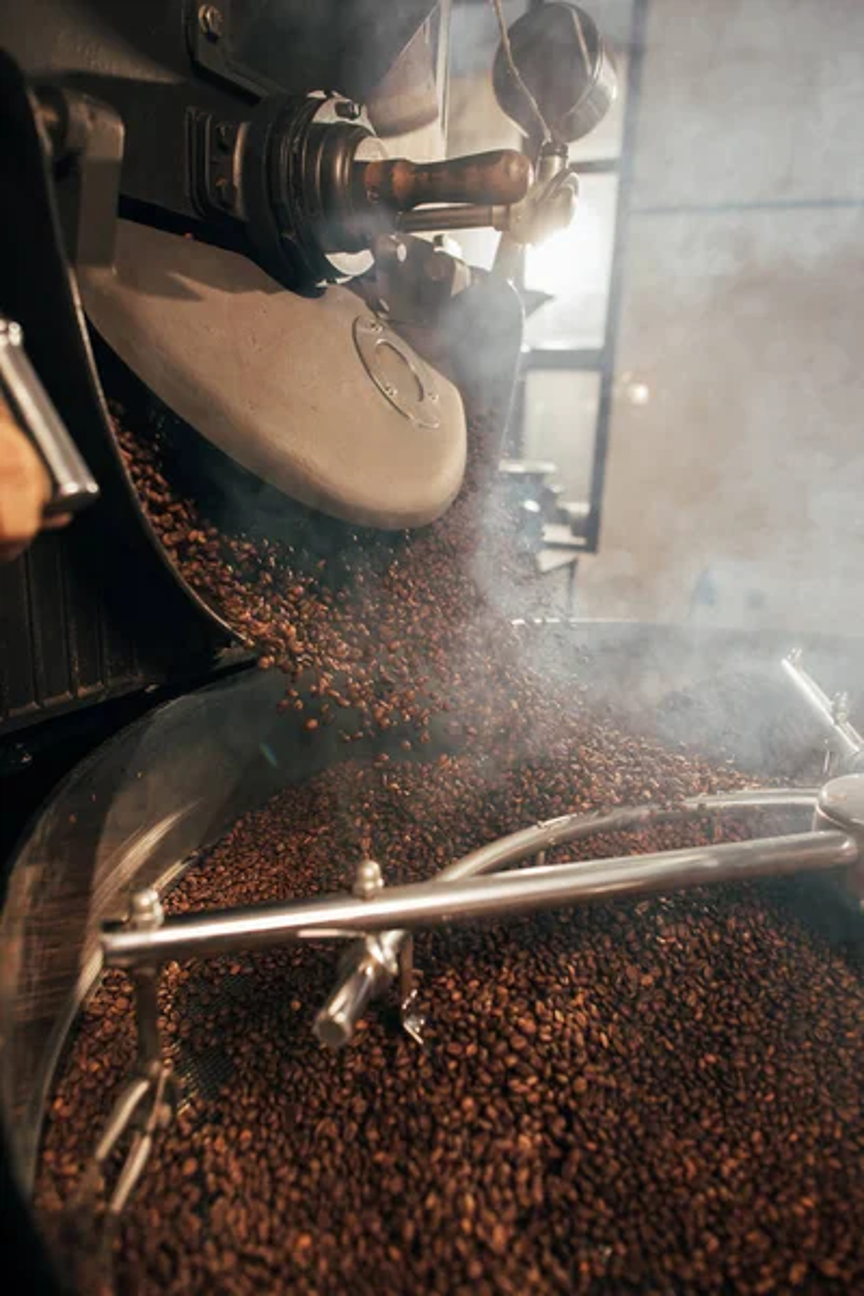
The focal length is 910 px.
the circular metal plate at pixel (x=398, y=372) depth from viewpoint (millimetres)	634
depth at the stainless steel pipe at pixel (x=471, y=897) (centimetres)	38.9
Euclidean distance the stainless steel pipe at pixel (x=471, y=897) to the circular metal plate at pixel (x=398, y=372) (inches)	15.3
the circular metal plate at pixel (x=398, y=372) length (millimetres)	94
